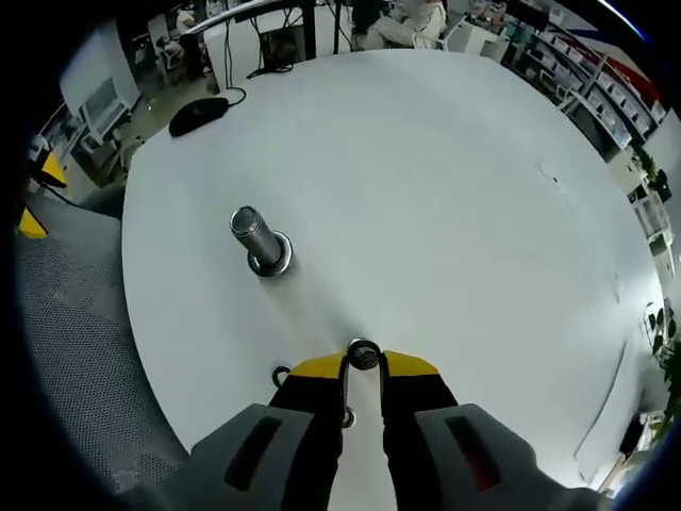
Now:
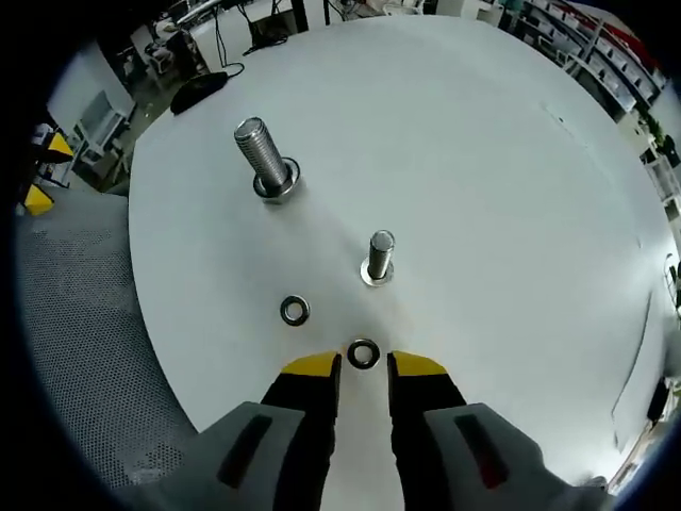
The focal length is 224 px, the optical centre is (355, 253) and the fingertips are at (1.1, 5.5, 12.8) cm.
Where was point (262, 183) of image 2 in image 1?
[257, 261]
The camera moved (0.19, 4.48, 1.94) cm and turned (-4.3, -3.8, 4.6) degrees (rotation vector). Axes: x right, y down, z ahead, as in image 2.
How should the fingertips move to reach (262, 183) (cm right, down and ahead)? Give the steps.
Same point in image 1: (257, 261)
Lens distortion: too large to triangulate
Depth ≈ 13.6 cm
Right of the camera ≈ -6.2 cm
Down from the camera ≈ -4.7 cm
From the fingertips = (right, down, depth) - fingertips = (-6.2, -4.7, 13.6) - (1.1, 5.5, 12.8) = (-7.3, -10.2, 0.8) cm
Is that point where the fingertips would close? no
